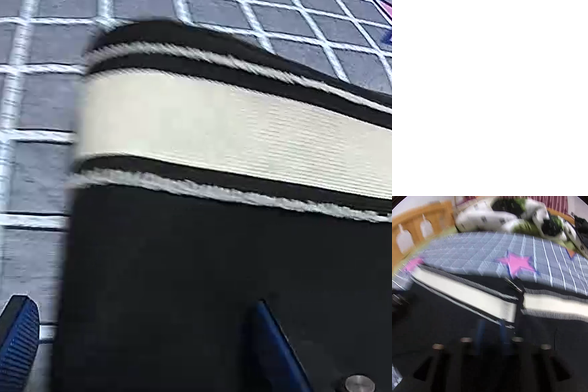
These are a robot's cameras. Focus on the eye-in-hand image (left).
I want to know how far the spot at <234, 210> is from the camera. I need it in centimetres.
12.5
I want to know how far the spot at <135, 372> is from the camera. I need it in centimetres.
10.1
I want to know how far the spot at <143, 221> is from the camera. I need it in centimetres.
11.7
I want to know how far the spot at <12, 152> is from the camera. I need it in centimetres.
14.7
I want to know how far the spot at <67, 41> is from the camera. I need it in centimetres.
18.7
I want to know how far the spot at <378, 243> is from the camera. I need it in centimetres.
13.8
